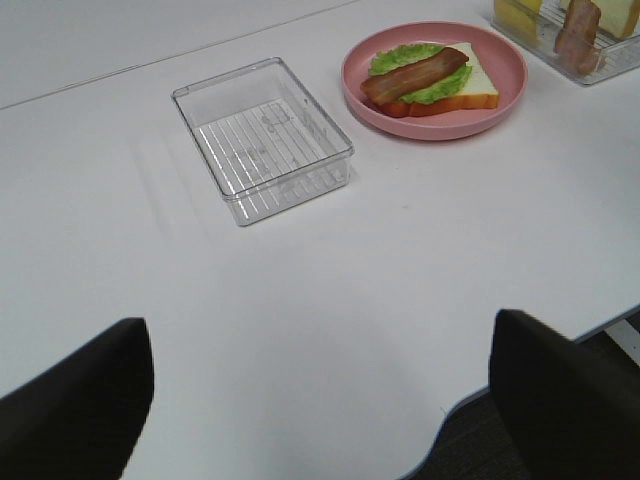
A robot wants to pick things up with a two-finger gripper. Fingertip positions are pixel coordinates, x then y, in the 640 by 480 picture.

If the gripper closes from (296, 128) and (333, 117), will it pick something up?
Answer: Yes

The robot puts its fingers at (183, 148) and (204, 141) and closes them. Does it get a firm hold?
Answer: Yes

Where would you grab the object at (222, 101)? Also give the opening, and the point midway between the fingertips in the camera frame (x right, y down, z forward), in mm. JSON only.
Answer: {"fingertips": [[191, 196], [239, 176]], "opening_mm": 52, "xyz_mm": [-103, -32, 495]}

